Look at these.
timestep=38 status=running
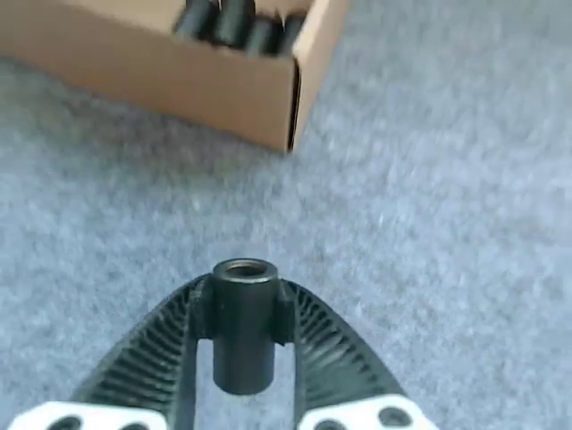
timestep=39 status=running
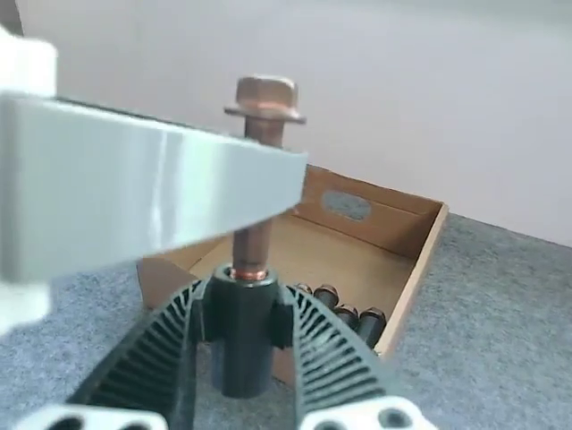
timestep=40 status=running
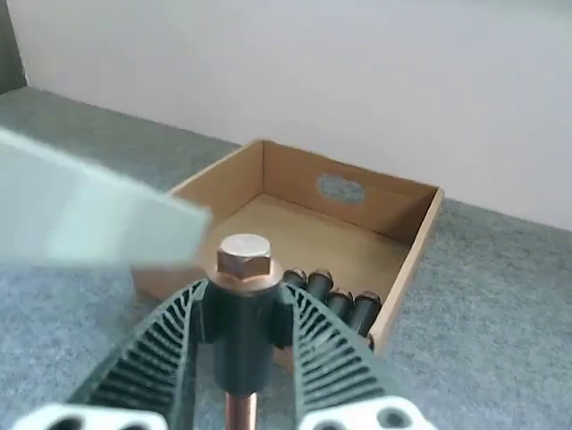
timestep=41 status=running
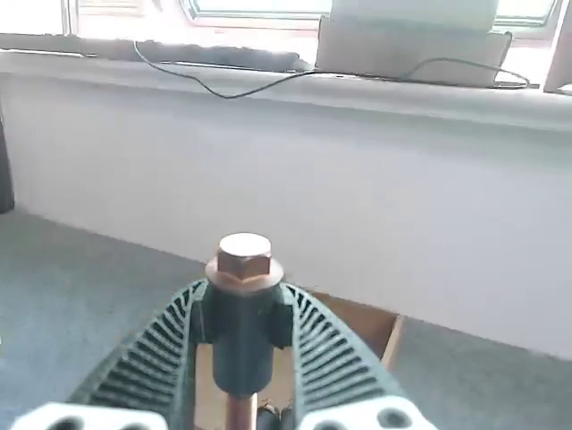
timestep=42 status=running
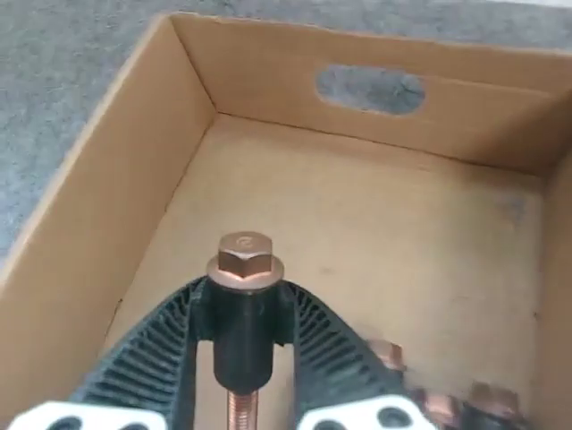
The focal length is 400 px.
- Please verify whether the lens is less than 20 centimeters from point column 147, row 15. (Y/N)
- N
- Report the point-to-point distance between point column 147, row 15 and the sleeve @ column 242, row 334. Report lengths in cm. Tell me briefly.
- Roughly 31.2 centimeters.
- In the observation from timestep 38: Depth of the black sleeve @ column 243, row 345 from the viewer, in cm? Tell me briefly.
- About 11.3 centimeters from the camera.
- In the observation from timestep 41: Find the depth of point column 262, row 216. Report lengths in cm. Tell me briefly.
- It's roughly 52.3 centimeters from the lens.
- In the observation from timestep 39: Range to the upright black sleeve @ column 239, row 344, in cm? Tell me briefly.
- 11.1 centimeters, roughly.
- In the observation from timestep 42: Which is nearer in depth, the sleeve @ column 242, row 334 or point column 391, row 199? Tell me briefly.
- I'd say the sleeve @ column 242, row 334.
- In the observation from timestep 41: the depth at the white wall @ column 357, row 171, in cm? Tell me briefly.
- Around 45.4 centimeters.
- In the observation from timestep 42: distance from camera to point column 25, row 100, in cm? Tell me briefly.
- Close to 30.9 centimeters.
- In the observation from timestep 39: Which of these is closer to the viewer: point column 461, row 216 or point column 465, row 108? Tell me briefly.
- Looks like point column 465, row 108.
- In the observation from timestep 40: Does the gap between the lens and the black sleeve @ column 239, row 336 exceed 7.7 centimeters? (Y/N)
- Y
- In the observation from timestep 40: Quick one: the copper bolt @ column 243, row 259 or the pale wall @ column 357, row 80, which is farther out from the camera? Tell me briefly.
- It would be the pale wall.
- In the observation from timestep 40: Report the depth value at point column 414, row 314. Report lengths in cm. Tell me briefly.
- The depth is 31.7 centimeters.
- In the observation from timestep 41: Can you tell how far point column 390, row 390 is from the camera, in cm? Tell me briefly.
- 8.2 centimeters, roughly.
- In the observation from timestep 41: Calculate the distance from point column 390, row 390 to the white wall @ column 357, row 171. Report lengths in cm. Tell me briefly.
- About 38.5 centimeters apart.
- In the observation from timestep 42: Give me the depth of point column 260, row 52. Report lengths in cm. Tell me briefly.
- Somewhere near 20.6 centimeters.
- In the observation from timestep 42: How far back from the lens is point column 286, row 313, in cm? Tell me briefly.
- It's 11.3 centimeters away.
